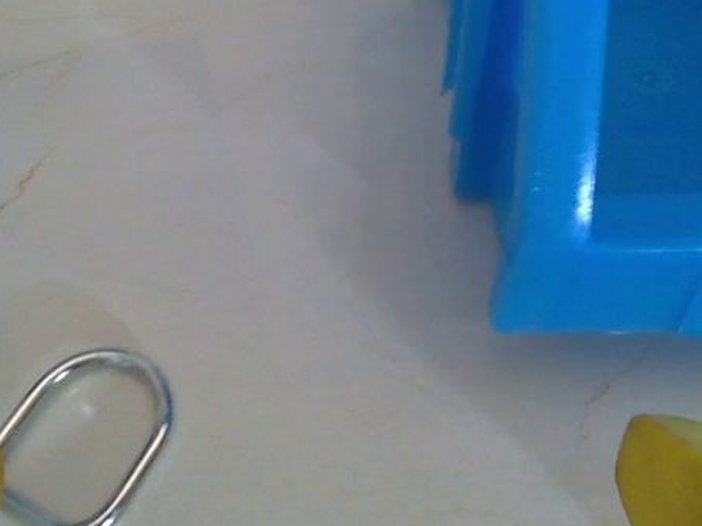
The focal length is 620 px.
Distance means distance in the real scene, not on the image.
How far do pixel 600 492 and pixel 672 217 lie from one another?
64mm

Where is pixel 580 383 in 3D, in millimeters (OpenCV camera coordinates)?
(57, 30, 162)

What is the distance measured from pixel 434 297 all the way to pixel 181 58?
148mm

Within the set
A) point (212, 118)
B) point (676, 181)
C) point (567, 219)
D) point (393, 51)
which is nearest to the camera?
point (567, 219)

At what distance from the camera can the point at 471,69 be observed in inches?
6.13

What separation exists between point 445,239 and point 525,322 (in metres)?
0.05

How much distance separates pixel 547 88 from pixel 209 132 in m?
0.13

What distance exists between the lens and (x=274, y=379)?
0.16 metres

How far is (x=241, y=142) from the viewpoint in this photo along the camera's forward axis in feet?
0.70

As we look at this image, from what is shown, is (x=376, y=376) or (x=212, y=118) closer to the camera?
(x=376, y=376)

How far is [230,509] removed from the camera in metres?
0.14

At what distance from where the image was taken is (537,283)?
131 mm

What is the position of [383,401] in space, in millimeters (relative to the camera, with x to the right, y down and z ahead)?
(8, 35, 159)

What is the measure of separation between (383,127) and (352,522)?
0.425ft

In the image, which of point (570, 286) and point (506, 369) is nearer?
point (570, 286)

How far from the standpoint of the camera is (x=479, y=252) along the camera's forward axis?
0.609 ft

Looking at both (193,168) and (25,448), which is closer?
(25,448)

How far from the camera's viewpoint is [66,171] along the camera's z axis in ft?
0.68

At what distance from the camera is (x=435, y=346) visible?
6.62 inches

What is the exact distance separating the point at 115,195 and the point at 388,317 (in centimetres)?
10.1

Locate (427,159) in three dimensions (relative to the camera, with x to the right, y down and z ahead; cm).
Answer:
(2.5, -3.5, 20.8)

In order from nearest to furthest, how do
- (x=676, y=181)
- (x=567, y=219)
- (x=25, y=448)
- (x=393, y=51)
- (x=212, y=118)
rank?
1. (x=567, y=219)
2. (x=25, y=448)
3. (x=676, y=181)
4. (x=212, y=118)
5. (x=393, y=51)

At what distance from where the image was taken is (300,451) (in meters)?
0.15
